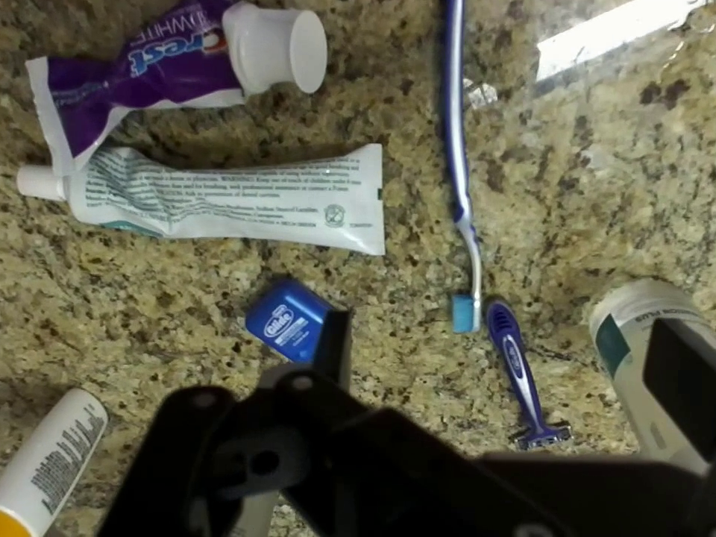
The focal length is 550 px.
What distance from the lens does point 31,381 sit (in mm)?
371

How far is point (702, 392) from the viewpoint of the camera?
126 mm

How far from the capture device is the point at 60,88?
0.25 metres

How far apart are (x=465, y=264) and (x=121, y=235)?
0.612ft

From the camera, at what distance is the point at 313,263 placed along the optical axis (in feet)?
1.01

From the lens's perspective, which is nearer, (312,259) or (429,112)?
(429,112)

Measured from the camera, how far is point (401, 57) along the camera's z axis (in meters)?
0.24

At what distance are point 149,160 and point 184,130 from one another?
2.3 centimetres

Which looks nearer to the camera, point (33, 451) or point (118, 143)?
point (118, 143)

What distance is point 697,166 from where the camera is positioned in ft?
0.85

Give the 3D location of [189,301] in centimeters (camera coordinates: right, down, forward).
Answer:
(-9.7, 1.9, 32.7)

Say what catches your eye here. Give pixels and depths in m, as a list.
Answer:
- toothbrush (455, 134): 0.254 m
- purple razor (518, 365): 0.319 m

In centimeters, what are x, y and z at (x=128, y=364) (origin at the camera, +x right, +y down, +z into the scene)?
(-14.3, 6.0, 35.7)

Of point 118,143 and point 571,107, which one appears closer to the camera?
point 571,107

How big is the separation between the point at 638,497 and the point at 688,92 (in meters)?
0.22

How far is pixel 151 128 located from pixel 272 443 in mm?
206

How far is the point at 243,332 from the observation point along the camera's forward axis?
33.6cm

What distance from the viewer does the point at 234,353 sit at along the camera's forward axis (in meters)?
0.35
